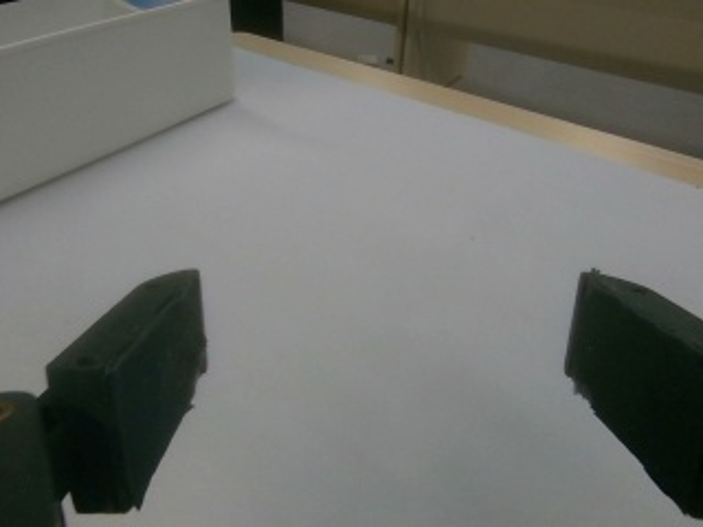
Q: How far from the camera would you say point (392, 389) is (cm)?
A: 22.5 centimeters
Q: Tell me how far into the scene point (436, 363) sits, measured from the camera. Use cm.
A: 23.6 centimeters
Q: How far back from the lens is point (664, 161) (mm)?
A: 428 millimeters
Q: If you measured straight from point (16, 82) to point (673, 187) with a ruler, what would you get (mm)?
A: 460 millimeters
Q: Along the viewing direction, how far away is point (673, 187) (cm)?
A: 35.8 centimeters
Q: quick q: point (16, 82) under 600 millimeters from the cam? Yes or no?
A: Yes
